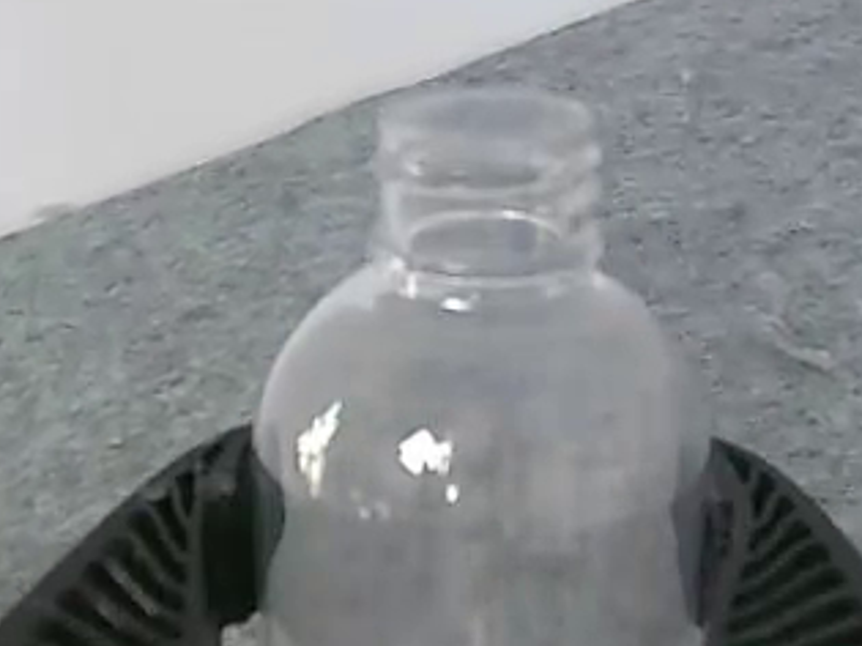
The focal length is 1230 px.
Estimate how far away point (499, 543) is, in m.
0.113
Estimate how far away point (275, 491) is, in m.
0.120
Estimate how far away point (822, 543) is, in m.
0.108
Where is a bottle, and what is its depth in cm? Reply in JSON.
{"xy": [480, 447], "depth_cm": 11.3}
